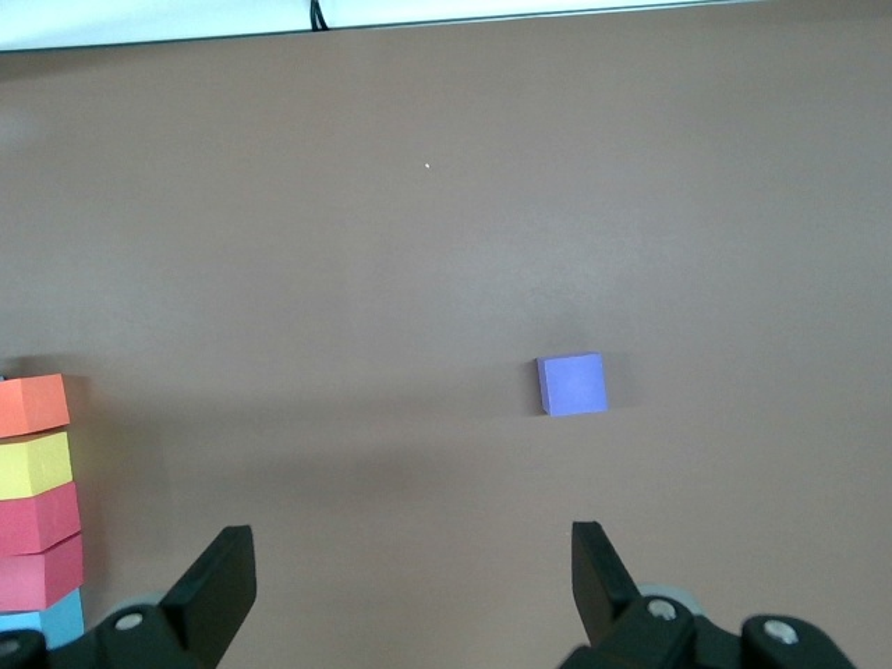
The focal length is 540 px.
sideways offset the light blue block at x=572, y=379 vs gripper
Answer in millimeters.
It comes to 142 mm to the right.
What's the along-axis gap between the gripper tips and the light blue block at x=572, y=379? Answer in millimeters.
397 mm more.
